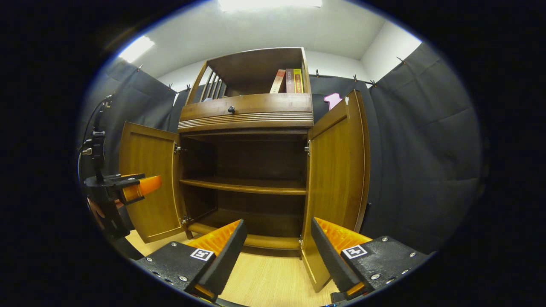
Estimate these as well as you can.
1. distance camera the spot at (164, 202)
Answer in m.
0.389 metres
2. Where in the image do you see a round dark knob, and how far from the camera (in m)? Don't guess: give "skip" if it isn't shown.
(230, 109), 0.445 metres
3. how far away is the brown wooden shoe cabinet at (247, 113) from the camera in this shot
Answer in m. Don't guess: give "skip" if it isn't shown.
0.460 metres
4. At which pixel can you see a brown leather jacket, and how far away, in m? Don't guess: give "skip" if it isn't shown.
skip
